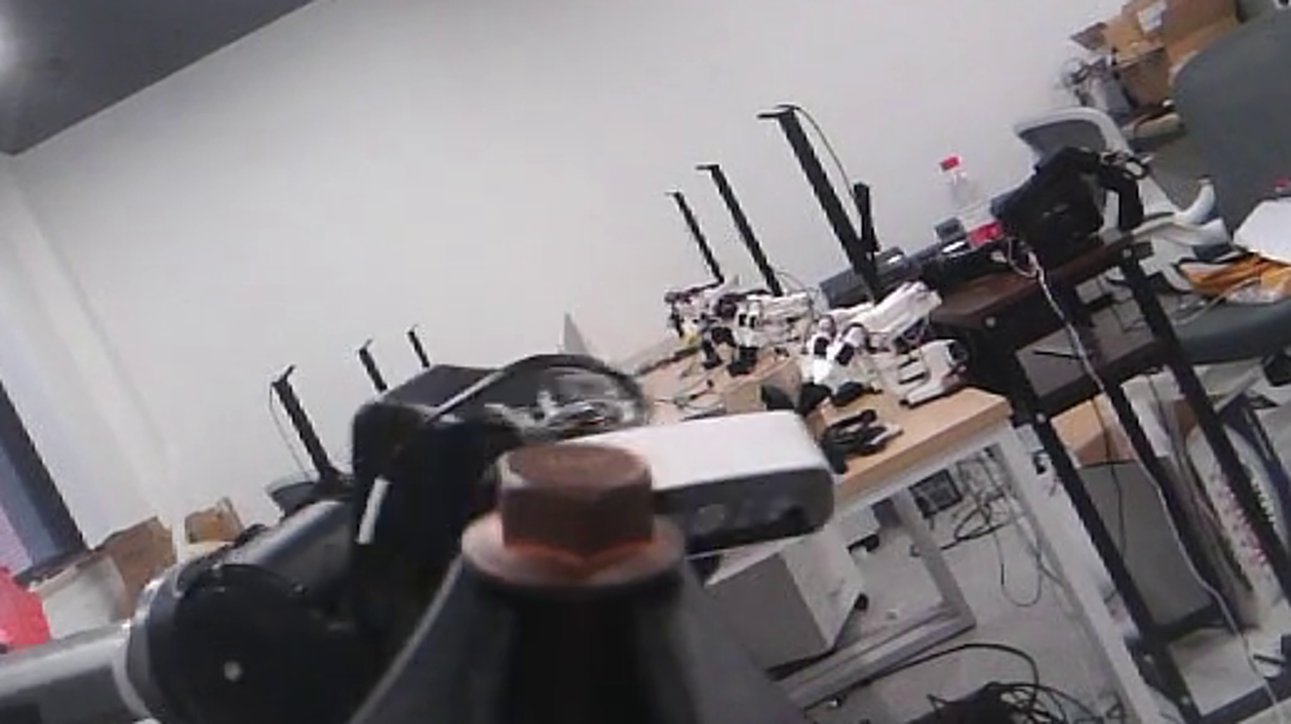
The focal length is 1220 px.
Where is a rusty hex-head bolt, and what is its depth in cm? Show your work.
Position in the image: (573, 500)
Opposite edges: (498, 504), (652, 504)
Span in pixels = 652 - 498 = 154 px
Physical span ≈ 1.4 cm
Depth = focal length * physical span / span in pixels = 1220 * 1.4 / 154 = 11.1 cm
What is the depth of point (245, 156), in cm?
524.1
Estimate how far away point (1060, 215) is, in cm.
202.3
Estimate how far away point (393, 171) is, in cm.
514.9
